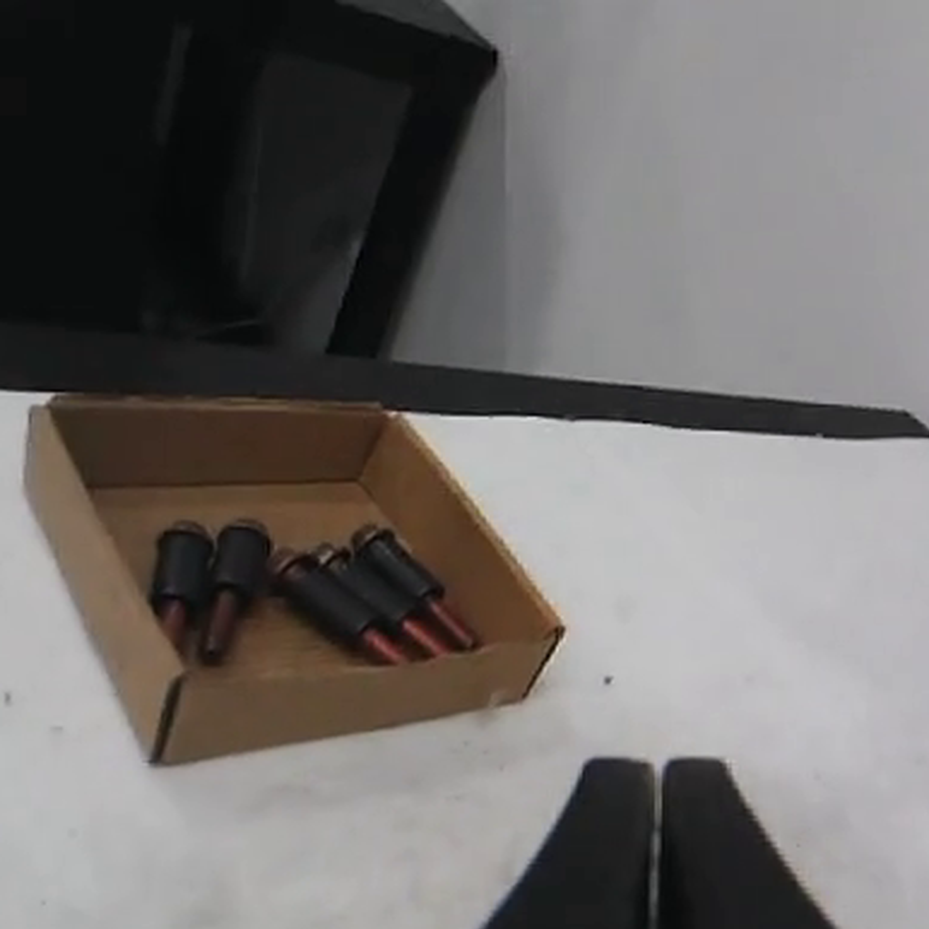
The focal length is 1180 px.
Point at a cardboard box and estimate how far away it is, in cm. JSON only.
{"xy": [121, 468], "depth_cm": 48.3}
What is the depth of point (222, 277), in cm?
202.1
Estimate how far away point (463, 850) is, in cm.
40.5
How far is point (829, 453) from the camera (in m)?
0.832
